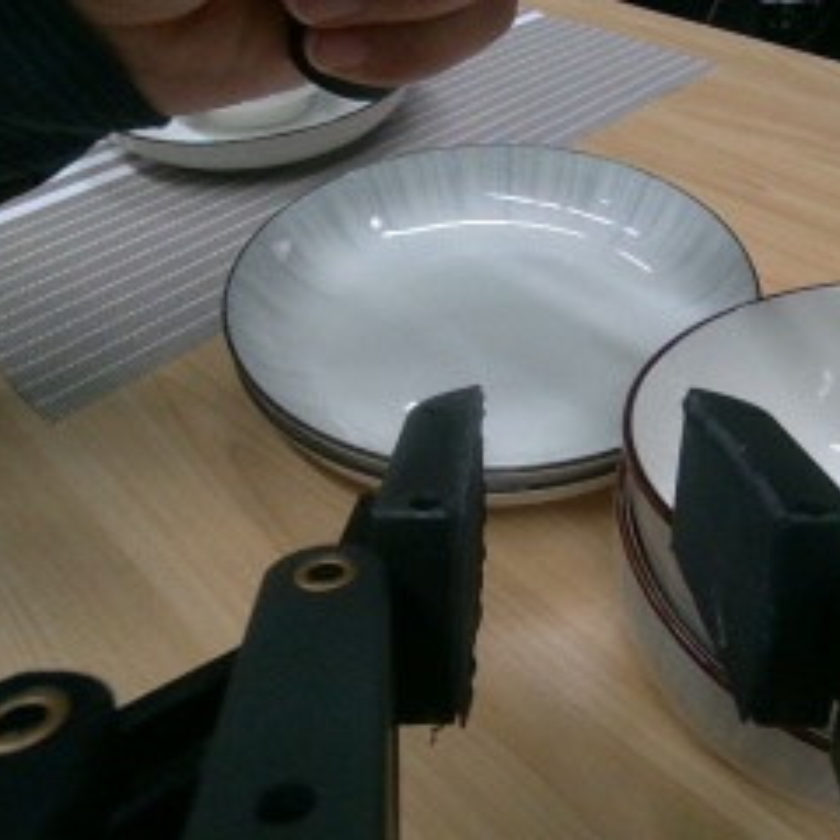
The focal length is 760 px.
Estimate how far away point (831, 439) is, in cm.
18.8
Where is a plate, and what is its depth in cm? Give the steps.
Location: (190, 145)
Endpoints: (153, 157), (393, 110)
Apparent span = sqrt((393 - 153)**2 + (157 - 110)**2) = 245 px
True span ~ 12.0 cm
Distance = focal length * true span / apparent span = 760 * 12.0 / 245 = 37.2 cm
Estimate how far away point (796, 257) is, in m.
0.339
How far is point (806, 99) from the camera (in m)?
0.463
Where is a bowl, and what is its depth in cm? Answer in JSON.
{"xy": [495, 267], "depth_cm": 31.0}
